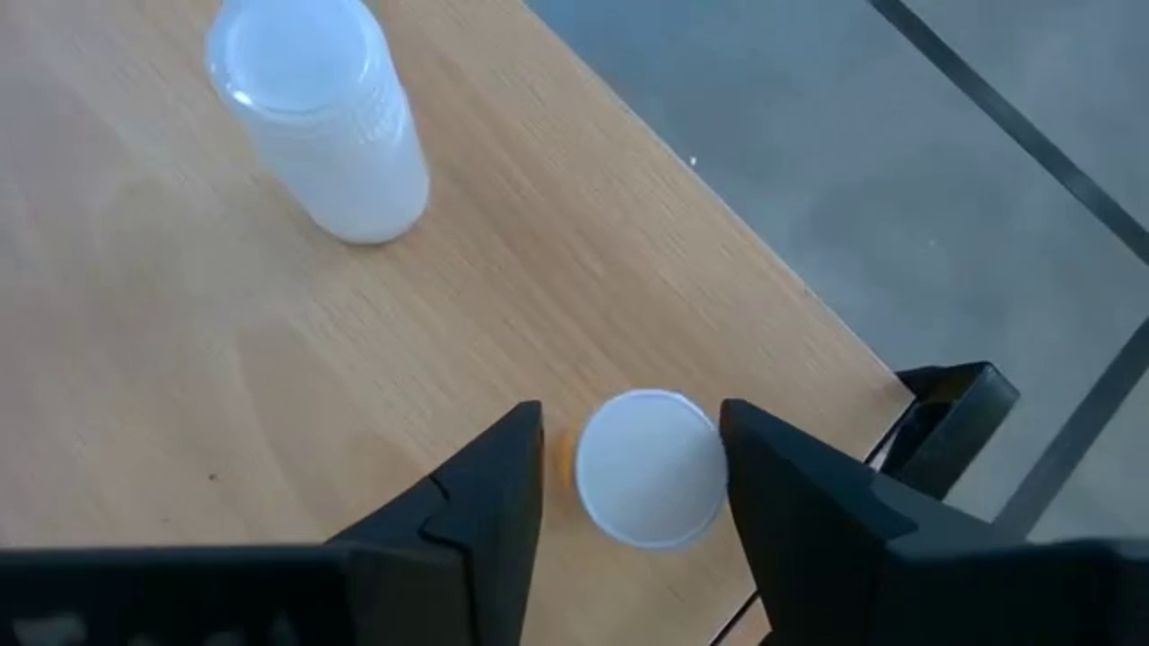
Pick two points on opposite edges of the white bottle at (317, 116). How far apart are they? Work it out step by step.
True size ≈ 3.1 cm
Edges: (252, 140), (400, 86)
Apparent size = √((400 − 252)² + (140 − 86)²) = 158 px
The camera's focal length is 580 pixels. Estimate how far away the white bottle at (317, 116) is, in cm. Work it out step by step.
Distance = focal length × true size / apparent size = 580 × 3.1 / 158 = 11.4 cm
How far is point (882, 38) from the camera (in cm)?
143.9
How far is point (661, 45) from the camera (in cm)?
133.0
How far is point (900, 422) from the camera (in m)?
0.169
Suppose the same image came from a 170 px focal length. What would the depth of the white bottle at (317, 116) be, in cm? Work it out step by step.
Distance = focal length × true size / apparent size = 170 × 3.1 / 158 = 3.3 cm
